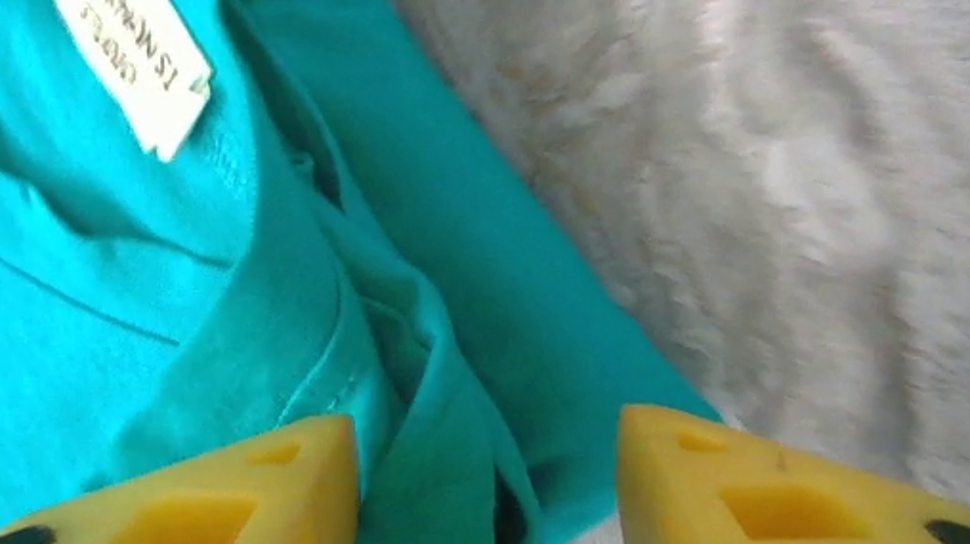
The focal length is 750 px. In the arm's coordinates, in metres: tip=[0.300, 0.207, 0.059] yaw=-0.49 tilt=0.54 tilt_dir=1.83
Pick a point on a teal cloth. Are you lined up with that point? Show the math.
Teal cloth: at (92, 315)
Spot straight below the gripper: (488, 447)
Offset right in the picture ≈ -0.065 m
Offset up in the picture ≈ 0.013 m
Picture right, in the arm's axes = (cos(yaw), sin(yaw)) = (cos(-0.49), sin(-0.49)) = (0.882, -0.471)
Picture up, in the arm's axes = (-sin(yaw), cos(yaw)) = (0.471, 0.882)
Move = offset right × picture right + offset up × picture up = -0.065 × (0.882, -0.471) + 0.013 × (0.471, 0.882) = (-0.051, 0.042) m
Goal = tip + move = (0.300, 0.207) + (-0.051, 0.042) = (0.249, 0.249) m
Length of the move = √((-0.051)² + 0.042²) = 0.066 m
Lined up (within 0.02 m)? 0.066 ≥ 0.02, so no
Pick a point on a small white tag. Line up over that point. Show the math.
Small white tag: at (123, 21)
Spot straight below the gripper: (488, 447)
Offset right in the picture ≈ -0.057 m
Offset up in the picture ≈ 0.057 m
Picture right, in the arm's axes = (cos(yaw), sin(yaw)) = (cos(-0.49), sin(-0.49)) = (0.882, -0.471)
Picture up, in the arm's axes = (-sin(yaw), cos(yaw)) = (0.471, 0.882)
Move = offset right × picture right + offset up × picture up = -0.057 × (0.882, -0.471) + 0.057 × (0.471, 0.882) = (-0.023, 0.077) m
Goal = tip + move = (0.300, 0.207) + (-0.023, 0.077) = (0.277, 0.284) m
Length of the move = √((-0.023)² + 0.077²) = 0.080 m
Lined up before moving (within 0.02 m)? 0.080 ≥ 0.02, so no
